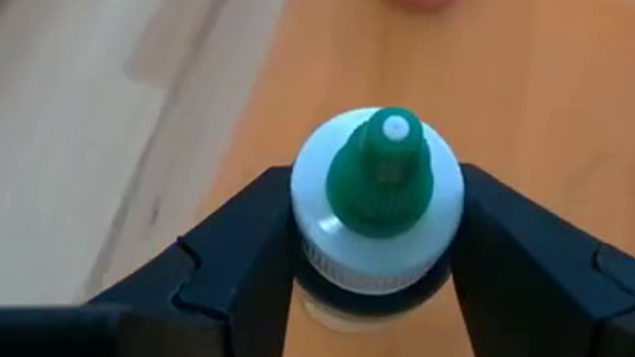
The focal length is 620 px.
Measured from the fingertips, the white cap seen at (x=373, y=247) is 2.1 cm away.
